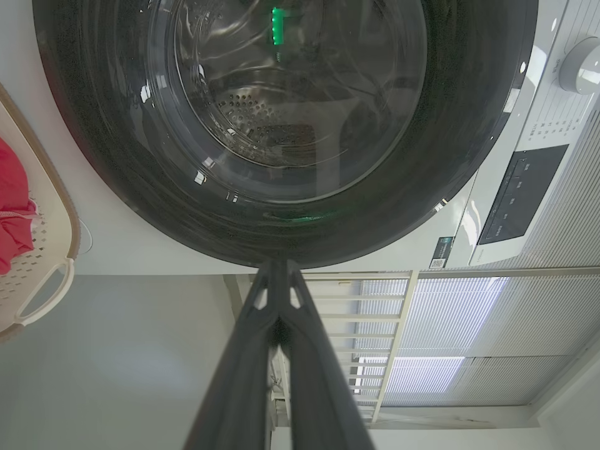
> I want to know how far the point at [127, 365] is from the camera. Say it as you would aloud.
thirty-one inches
> Judging by depth only, is the point at [362, 290] nearer to the viewer than the point at [299, 190]? True or false?
false
> What's the depth of the point at [264, 224] in this frame? Say it as you would aloud.
seventeen inches
> What distance is the point at [87, 427] from the camera at? Say it as you would aloud.
twenty-four inches
> Range to the point at [340, 211]? Say it as you would aloud.
seventeen inches
> What is the distance between the camera and the point at [95, 144]? Say it as you would aloud.
thirteen inches
> How far does the point at [340, 211] sit from the point at [362, 290]? Say it as you would aloud.
fifty-six inches
